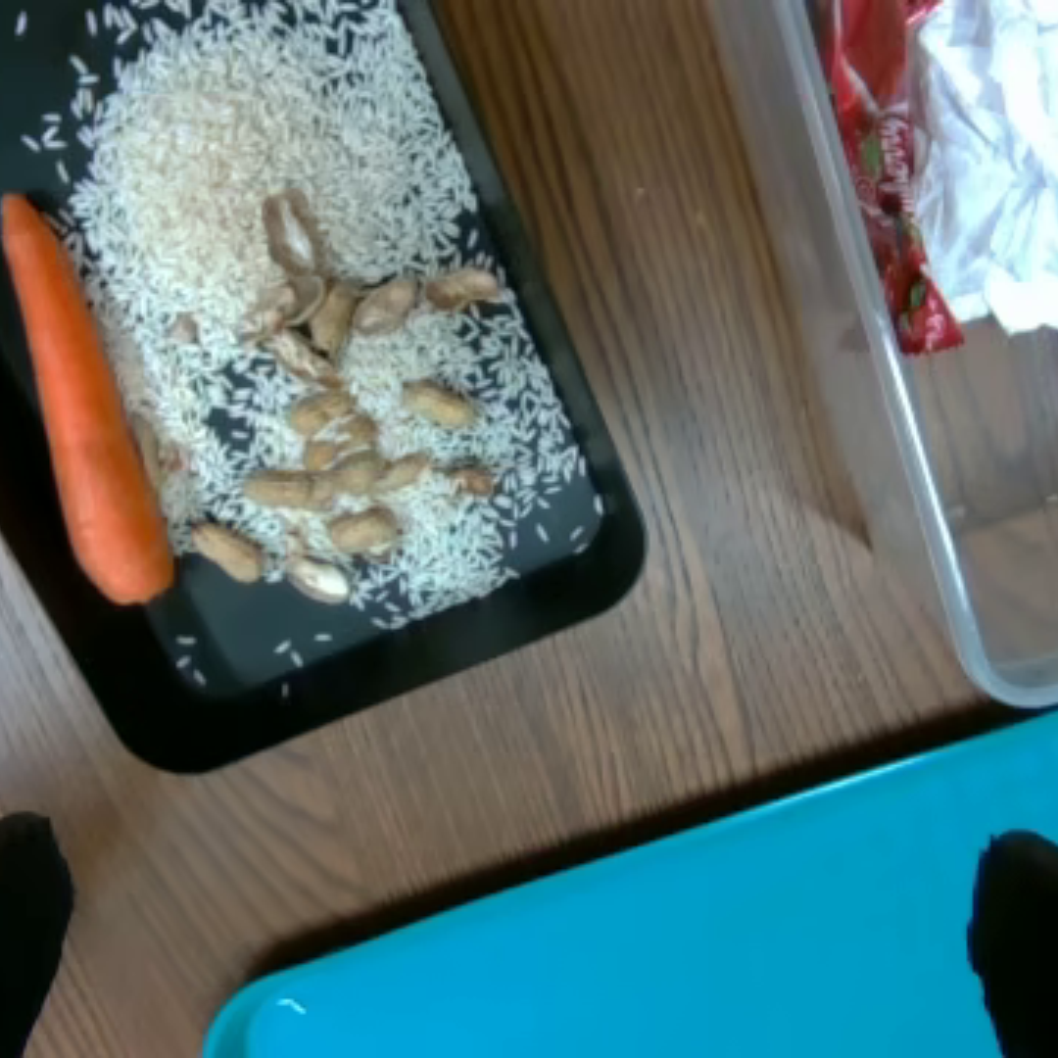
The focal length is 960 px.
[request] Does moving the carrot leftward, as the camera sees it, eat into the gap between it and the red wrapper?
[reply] no
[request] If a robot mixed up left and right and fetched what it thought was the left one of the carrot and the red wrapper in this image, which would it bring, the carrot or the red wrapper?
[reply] the red wrapper
